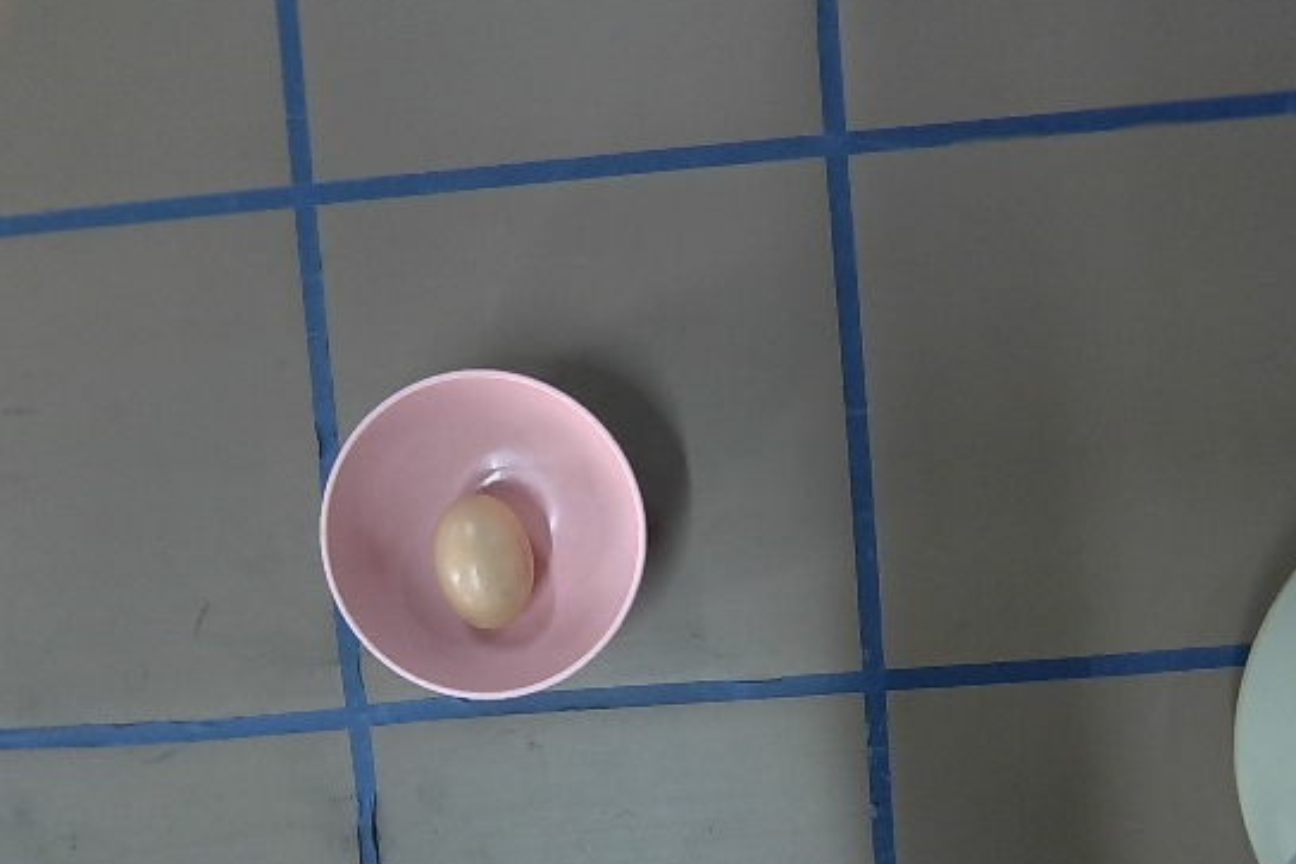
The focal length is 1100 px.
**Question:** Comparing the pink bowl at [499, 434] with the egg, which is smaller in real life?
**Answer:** egg

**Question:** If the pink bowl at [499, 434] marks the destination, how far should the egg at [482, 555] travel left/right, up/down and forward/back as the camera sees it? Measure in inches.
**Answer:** 0.2 to the right, then 2.1 up, then 0.5 forward

